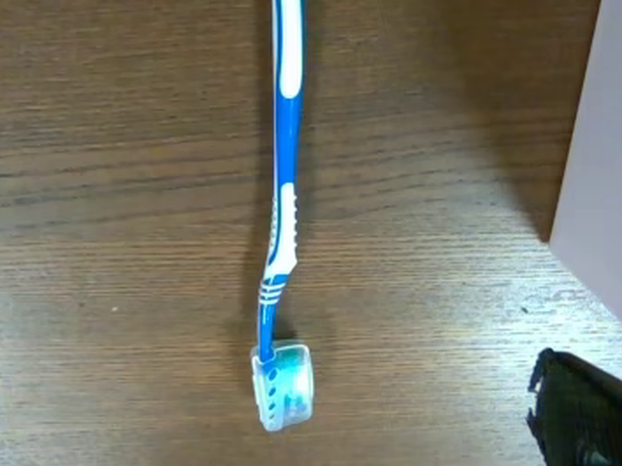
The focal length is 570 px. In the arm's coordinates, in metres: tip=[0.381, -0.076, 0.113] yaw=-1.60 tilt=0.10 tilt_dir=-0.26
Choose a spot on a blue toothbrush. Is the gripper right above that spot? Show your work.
Blue toothbrush: pixel (278, 359)
Where the gripper would land: (257, 159)
Offset right in the picture ≈ 0.009 m
Offset up in the picture ≈ -0.084 m
Picture right, in the arm's axes = (cos(yaw), sin(yaw)) = (cos(-1.60), sin(-1.60)) = (-0.029, -1.000)
Picture up, in the arm's axes = (-sin(yaw), cos(yaw)) = (1.000, -0.029)
Move = offset right × picture right + offset up × picture up = 0.009 × (-0.029, -1.000) + (-0.084) × (1.000, -0.029) = (-0.084, -0.007) m
Goal = tip + move = (0.381, -0.076) + (-0.084, -0.007) = (0.297, -0.083) m
Length of the move = √((-0.084)² + (-0.007)²) = 0.084 m
Lined up (within 0.02 m)? 0.084 ≥ 0.02, so no
